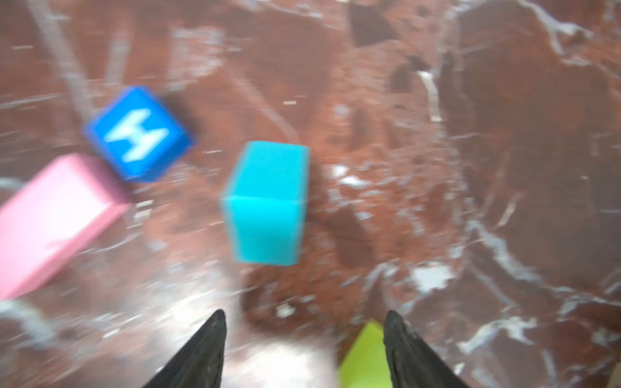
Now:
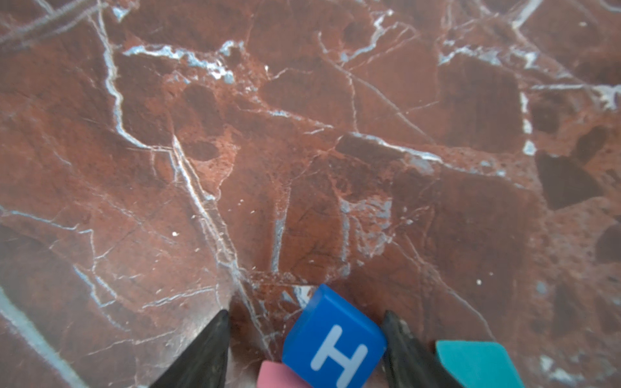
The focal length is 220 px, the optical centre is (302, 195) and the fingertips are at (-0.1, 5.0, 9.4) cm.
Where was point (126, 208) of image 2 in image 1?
out of view
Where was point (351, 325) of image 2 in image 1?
[155, 112]
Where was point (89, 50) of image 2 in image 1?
out of view
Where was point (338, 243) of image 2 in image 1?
[171, 64]
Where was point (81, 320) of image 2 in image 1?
out of view
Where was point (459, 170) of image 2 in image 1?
[281, 10]
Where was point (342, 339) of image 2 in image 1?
[142, 121]
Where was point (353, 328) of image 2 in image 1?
[156, 115]
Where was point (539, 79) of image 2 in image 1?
out of view
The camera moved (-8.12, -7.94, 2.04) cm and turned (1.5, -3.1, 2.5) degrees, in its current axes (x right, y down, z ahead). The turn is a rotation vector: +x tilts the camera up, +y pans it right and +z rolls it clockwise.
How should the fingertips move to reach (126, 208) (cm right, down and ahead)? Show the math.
Same point in image 1: out of view, so can't triangulate
Estimated depth ≈ 10.3 cm
Right of the camera = (x − centre x) × depth ÷ focal length = (126 − 302) × 10.3 ÷ 220 = -8.2 cm
Down from the camera = (y − centre y) × depth ÷ focal length = (208 − 195) × 10.3 ÷ 220 = 0.6 cm
From the fingertips = (right, down, depth) − fingertips = (-8.2, 0.6, 10.3) − (-0.1, 5.0, 9.4) = (-8.1, -4.4, 0.9) cm
Between the fingers? no
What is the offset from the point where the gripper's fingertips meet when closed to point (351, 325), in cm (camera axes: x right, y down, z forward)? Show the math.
Same point in image 1: (155, 112)
Lens distortion: small
With the camera's turn undone = (155, 112) rotated by (-1.5, 3.1, -2.5) degrees = (170, 127)
Shift in y = 127 − 325 = -198 px
Pixels from centre = 127 − 195 = -68 px
Depth = (focal length × move down − pixels from centre × move ahead) ÷ shift = (220 × (-7.94) − (-68) × 2.04) ÷ (-198) = (-1746.8 − (-138.72)) ÷ (-198) = -1608.08 ÷ (-198) = 8.1 cm
Right of the camera ≈ 1.8 cm
Down from the camera ≈ 4.5 cm
From the fingertips = (right, down, depth) − fingertips = (1.8, 4.5, 8.1) − (-0.1, 5.0, 9.4) = (1.9, -0.5, -1.3) cm
Between the fingers? maybe
